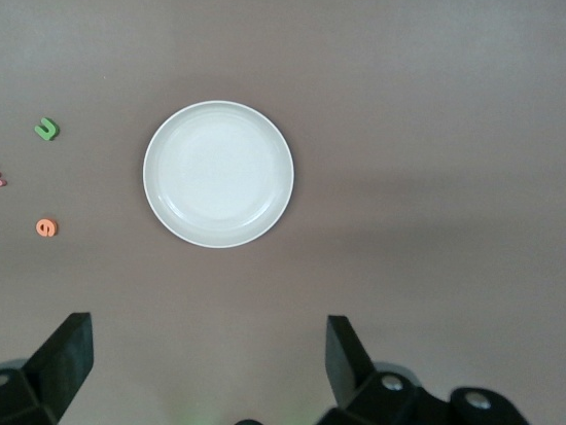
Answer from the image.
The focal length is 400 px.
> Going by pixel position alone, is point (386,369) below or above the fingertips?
In the picture, point (386,369) is below the fingertips.
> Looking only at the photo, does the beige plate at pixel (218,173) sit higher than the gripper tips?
Yes.
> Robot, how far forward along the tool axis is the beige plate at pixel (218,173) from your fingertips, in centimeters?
Only counting the approach direction, the beige plate at pixel (218,173) is forward of the fingertip plane by 38.6 cm.
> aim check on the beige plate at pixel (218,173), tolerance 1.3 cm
No.
